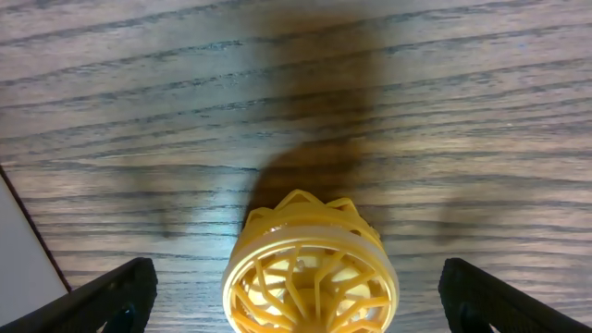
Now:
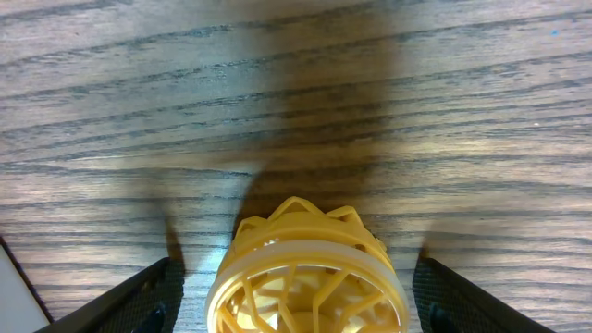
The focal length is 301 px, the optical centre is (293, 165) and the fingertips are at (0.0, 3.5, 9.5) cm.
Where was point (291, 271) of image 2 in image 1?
[295, 252]
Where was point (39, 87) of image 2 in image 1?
[74, 94]
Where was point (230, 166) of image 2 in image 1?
[240, 162]
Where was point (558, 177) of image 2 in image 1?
[530, 170]
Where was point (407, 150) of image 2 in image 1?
[396, 147]
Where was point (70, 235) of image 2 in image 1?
[97, 225]
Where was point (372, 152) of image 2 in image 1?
[365, 149]
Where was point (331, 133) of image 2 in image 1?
[330, 133]
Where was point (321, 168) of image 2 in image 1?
[321, 164]
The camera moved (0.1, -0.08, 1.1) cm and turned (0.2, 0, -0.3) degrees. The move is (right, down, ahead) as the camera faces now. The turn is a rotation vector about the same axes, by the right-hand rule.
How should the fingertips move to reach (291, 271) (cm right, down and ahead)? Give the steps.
In image 1: (295, 252)
Lens distortion: small
Without the rotation = (295, 252) rotated by (-0.2, 0, 0.3) degrees = (295, 253)
Disparity in y = 253 - 271 = -18 px
Pixels from centre = 253 - 165 = 88 px
Depth = (focal length * move down - pixels from centre * move ahead) / disparity = (301 * (-0.08) - 88 * 1.1) / (-18) = (-24.08 - 96.8) / (-18) = -120.88 / (-18) = 6.7 cm
Right of the camera = (x - centre x) * depth / focal length = (291 - 293) * 6.7 / 301 = 0.0 cm
Down from the camera = (y - centre y) * depth / focal length = (271 - 165) * 6.7 / 301 = 2.4 cm
From the fingertips = (right, down, depth) - fingertips = (0.0, 2.4, 6.7) - (0.0, 3.5, 9.5) = (0.0, -1.1, -2.8) cm
Between the fingers? no
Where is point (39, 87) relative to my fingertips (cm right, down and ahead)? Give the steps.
In image 1: (74, 94)
Lens distortion: small
Without the rotation = (74, 94) rotated by (-0.2, 0, 0.3) degrees = (75, 94)
Disparity in x = 75 - 39 = 36 px
Pixels from centre = 75 - 293 = -218 px
Depth = (focal length * move right - pixels from centre * move ahead) / disparity = (301 * 0.1 - (-218) * 1.1) / 36 = (30.1 - (-239.8)) / 36 = 269.9 / 36 = 7.5 cm
Right of the camera = (x - centre x) * depth / focal length = (39 - 293) * 7.5 / 301 = -6.3 cm
Down from the camera = (y - centre y) * depth / focal length = (87 - 165) * 7.5 / 301 = -1.9 cm
From the fingertips = (right, down, depth) - fingertips = (-6.3, -1.9, 7.5) - (0.0, 3.5, 9.5) = (-6.3, -5.4, -2.0) cm
Between the fingers? no
